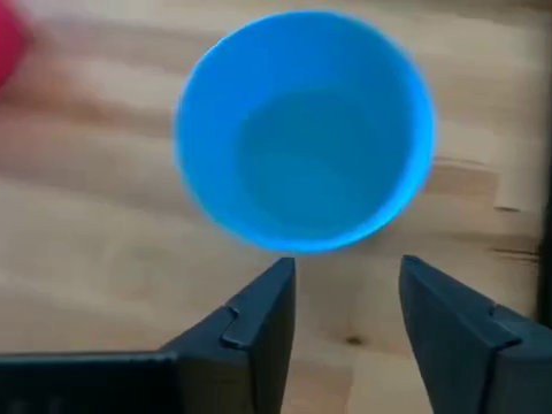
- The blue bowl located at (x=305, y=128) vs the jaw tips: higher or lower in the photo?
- Higher
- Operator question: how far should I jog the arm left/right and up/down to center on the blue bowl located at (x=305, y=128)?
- Left 1.7 centimetres and up 2.5 centimetres
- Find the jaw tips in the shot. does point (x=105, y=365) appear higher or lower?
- Lower
